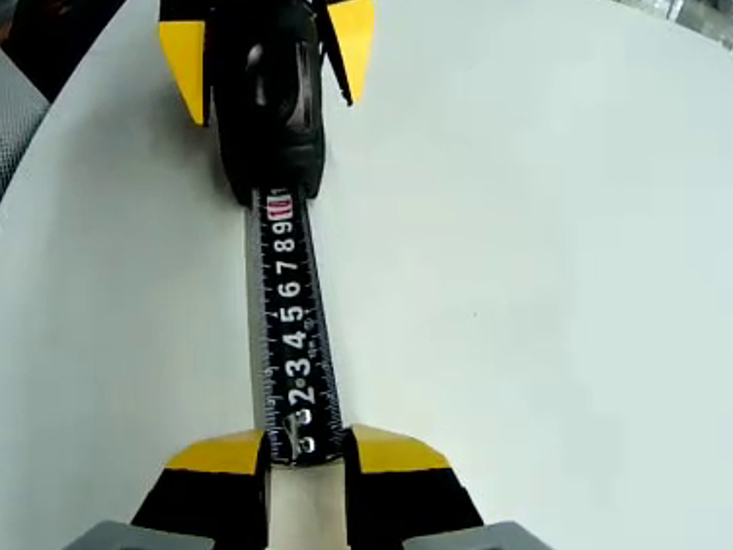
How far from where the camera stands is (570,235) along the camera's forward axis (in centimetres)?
19.1

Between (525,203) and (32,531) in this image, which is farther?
(525,203)

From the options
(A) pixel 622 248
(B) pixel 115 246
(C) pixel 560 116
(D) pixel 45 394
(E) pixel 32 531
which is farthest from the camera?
(C) pixel 560 116

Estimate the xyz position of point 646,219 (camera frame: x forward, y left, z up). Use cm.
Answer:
(20.5, -17.0, 2.8)

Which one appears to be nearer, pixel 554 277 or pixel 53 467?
pixel 53 467

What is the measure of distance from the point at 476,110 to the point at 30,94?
31.9 cm

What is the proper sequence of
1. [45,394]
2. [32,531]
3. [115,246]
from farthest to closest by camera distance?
[115,246] > [45,394] > [32,531]

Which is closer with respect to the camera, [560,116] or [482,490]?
[482,490]

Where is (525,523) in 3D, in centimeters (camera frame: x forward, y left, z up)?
(11.9, -5.9, -8.7)

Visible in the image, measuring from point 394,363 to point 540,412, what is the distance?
6.1 cm

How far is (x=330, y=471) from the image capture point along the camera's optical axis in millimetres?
126

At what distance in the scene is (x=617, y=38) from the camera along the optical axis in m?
0.384

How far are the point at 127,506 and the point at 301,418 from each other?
0.226 feet

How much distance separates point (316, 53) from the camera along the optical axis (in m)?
0.147

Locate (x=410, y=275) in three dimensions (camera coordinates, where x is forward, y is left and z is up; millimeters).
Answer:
(169, -18, -1)

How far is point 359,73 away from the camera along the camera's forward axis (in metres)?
0.168

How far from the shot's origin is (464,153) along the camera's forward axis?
0.707ft

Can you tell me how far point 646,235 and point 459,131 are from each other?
12.8 cm

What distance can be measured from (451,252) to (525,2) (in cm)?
41.0

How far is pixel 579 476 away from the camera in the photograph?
12.8 cm

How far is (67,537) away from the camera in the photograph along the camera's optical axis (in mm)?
94

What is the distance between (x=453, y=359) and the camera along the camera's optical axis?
5.95 inches

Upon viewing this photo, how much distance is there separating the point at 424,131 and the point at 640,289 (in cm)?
14.7
